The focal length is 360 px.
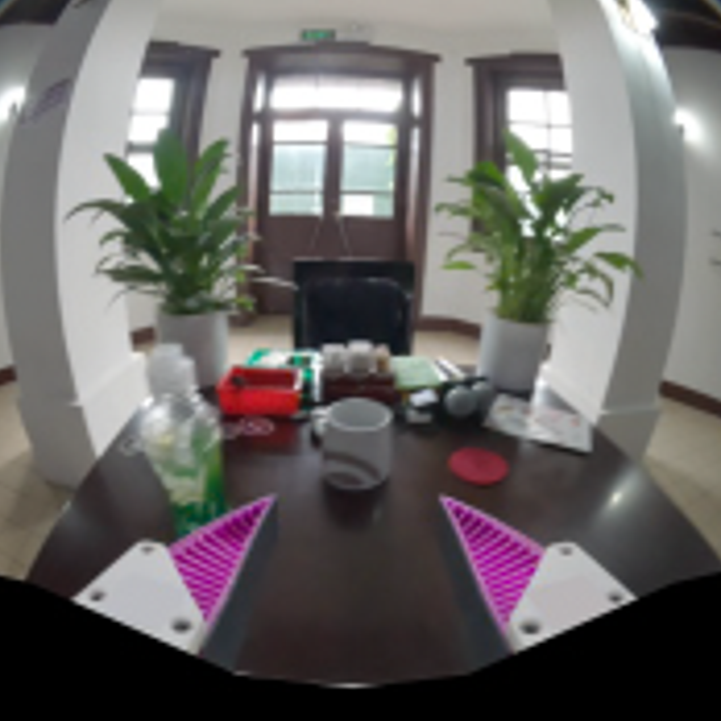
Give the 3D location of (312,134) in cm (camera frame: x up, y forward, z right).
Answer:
(238.8, 326.9, -49.5)

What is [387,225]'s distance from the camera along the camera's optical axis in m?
3.71

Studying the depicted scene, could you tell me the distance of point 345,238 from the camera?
12.289 feet

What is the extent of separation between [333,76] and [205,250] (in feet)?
12.34

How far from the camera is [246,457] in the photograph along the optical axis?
19.60 inches

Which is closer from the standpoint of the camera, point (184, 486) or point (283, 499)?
point (184, 486)

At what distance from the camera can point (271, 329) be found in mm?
3566

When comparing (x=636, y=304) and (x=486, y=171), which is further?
(x=636, y=304)

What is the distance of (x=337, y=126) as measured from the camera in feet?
10.58

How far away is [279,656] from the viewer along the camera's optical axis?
223 mm

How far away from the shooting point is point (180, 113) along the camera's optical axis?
9.034ft

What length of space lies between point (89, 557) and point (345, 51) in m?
3.96

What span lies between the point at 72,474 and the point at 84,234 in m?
1.01

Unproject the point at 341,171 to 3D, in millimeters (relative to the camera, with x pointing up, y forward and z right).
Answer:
(1986, 3451, -191)

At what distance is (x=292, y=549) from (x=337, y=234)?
3715 millimetres

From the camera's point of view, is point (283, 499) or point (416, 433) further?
point (416, 433)

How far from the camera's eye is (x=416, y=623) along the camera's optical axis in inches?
10.46
